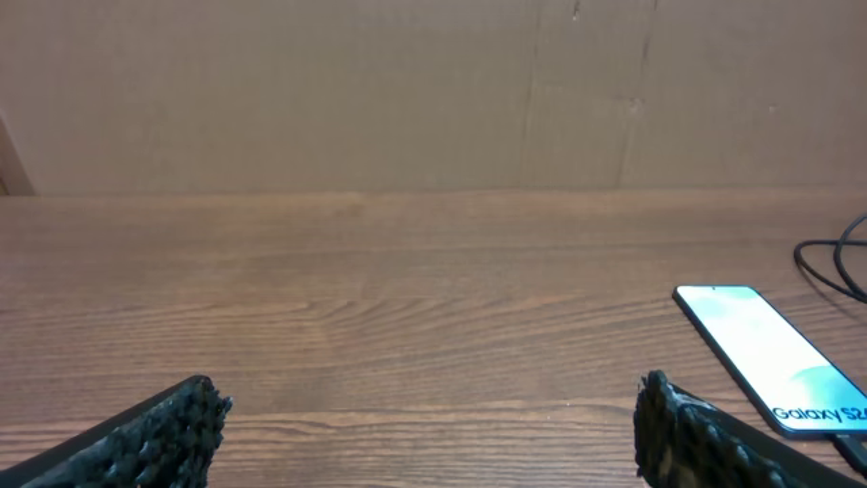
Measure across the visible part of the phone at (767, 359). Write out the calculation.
Actual span: about 15.4 cm
Endpoints: (693, 286), (840, 432)
Apparent span = sqrt((840 - 693)^2 + (432 - 286)^2) = 207 px
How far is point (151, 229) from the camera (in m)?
0.519
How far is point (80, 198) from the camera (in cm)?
59.1
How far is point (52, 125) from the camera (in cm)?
56.1
